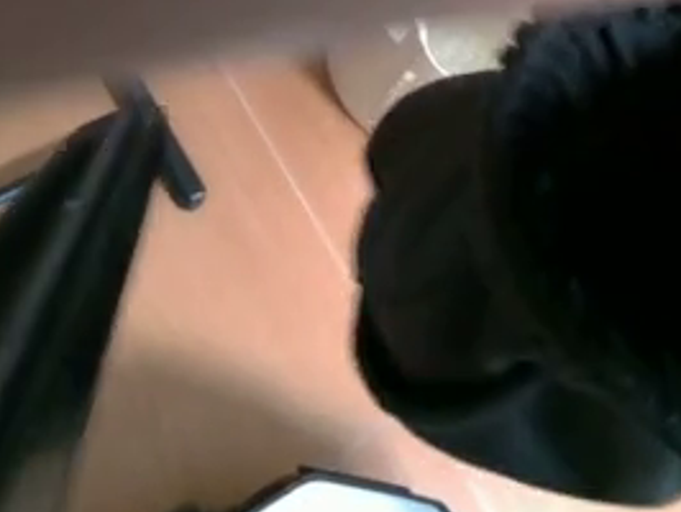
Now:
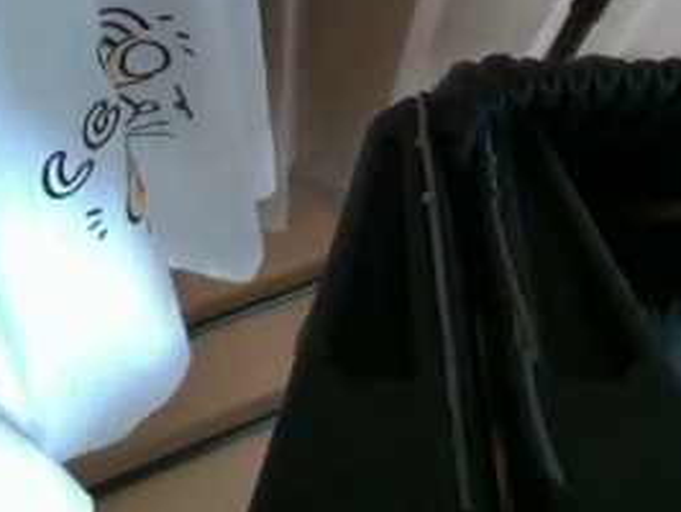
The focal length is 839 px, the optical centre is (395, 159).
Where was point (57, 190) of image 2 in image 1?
out of view
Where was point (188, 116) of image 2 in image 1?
out of view
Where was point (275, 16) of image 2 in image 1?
out of view
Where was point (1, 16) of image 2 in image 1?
out of view
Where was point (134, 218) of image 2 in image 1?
out of view
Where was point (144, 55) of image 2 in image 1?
out of view
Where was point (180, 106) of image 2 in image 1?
out of view
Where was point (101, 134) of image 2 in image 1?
out of view
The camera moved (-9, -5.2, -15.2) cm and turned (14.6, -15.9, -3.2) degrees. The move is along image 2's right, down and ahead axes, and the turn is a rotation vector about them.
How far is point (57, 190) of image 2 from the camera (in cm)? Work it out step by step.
Match in image 1: out of view, so can't triangulate
Depth ≈ 45.2 cm
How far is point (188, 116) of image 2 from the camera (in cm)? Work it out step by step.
Match in image 1: out of view, so can't triangulate
Depth ≈ 64.5 cm
